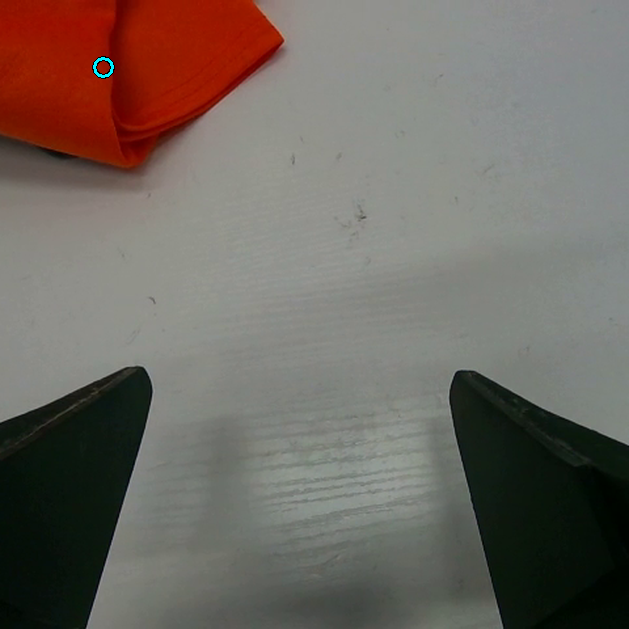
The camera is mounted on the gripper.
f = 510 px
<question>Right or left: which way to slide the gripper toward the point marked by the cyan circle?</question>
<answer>Left.</answer>
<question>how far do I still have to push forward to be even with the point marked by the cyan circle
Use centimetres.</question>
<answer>13.2 cm.</answer>
